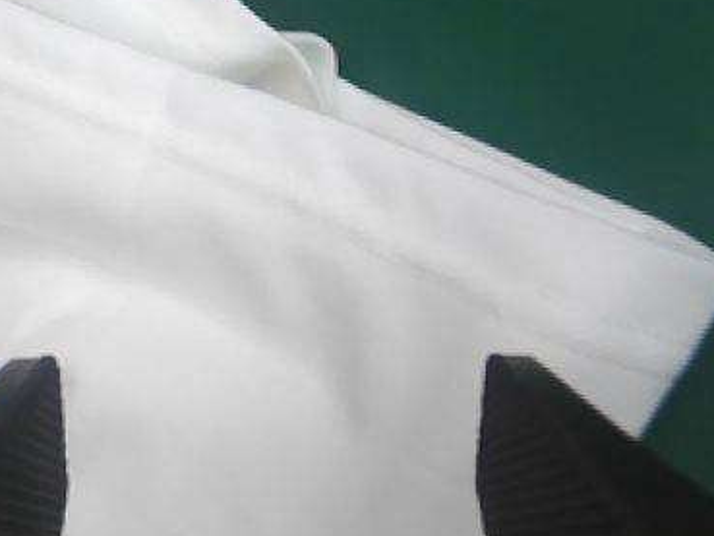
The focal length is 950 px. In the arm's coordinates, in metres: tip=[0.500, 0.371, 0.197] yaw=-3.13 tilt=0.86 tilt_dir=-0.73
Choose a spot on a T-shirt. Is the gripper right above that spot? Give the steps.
T-shirt: pixel (217, 238)
Spot straight below the gripper: (572, 403)
Offset right in the picture ≈ -0.091 m
Offset up in the picture ≈ 0.038 m
Picture right, in the arm's axes = (cos(yaw), sin(yaw)) = (cos(-3.13), sin(-3.13)) = (-1.000, -0.012)
Picture up, in the arm's axes = (-sin(yaw), cos(yaw)) = (0.012, -1.000)
Move = offset right × picture right + offset up × picture up = -0.091 × (-1.000, -0.012) + 0.038 × (0.012, -1.000) = (0.091, -0.037) m
New position = tip + move = (0.500, 0.371) + (0.091, -0.037) = (0.591, 0.334) m
Distance to move = √(0.091² + (-0.037)²) = 0.098 m
Lined up (within 0.02 m)? 0.098 ≥ 0.02, so no
